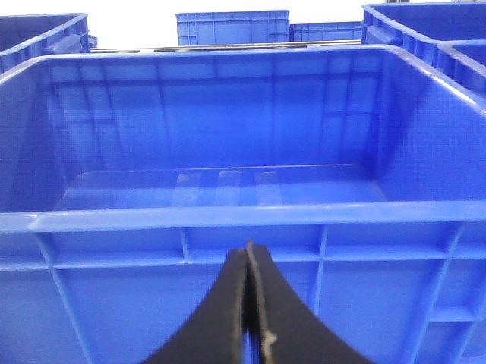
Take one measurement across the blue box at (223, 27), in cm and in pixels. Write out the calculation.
Physical size ≈ 42.3 cm
Edges: (177, 29), (289, 25)
Apparent size = √((289 - 177)² + (29 - 25)²) = 112 px
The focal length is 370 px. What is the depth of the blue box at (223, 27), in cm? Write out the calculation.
Distance = focal length × physical size / apparent size = 370 × 42.3 / 112 = 139.7 cm
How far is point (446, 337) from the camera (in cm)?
23.0
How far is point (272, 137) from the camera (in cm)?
49.1
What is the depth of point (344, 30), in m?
1.717
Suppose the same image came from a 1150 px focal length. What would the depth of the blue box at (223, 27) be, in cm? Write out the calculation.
Distance = focal length × physical size / apparent size = 1150 × 42.3 / 112 = 434.3 cm
